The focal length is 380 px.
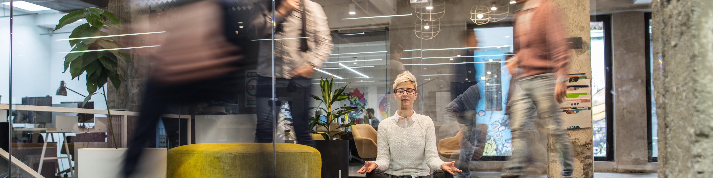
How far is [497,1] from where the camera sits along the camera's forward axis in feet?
13.2

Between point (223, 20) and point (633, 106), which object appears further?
point (633, 106)

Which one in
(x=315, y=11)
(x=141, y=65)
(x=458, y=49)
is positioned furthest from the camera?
(x=458, y=49)

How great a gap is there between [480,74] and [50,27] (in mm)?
3498

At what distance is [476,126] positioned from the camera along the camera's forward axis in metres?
4.06

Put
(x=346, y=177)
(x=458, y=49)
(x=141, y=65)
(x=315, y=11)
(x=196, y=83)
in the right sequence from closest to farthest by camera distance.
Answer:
(x=196, y=83) < (x=141, y=65) < (x=315, y=11) < (x=346, y=177) < (x=458, y=49)

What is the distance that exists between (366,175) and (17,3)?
2.24 meters

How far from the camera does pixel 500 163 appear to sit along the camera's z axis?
4184 millimetres

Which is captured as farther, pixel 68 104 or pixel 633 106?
pixel 633 106

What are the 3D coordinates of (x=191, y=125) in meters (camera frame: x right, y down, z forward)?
(-0.68, 0.15, 1.58)

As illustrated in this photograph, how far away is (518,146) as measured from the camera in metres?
1.99

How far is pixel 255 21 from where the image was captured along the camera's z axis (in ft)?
5.64

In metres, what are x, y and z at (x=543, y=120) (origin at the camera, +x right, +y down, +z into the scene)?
(0.98, 0.17, 1.99)

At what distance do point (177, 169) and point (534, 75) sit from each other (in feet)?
5.61

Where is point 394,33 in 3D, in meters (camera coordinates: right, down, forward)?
(0.40, -0.59, 4.02)

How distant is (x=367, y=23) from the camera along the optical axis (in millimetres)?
4055

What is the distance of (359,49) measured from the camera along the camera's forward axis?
13.2ft

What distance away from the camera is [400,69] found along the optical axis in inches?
158

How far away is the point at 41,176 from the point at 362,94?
2623 millimetres

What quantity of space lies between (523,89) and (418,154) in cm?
66

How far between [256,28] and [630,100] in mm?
4547

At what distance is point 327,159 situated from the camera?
10.7 feet

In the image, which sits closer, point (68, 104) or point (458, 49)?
point (68, 104)
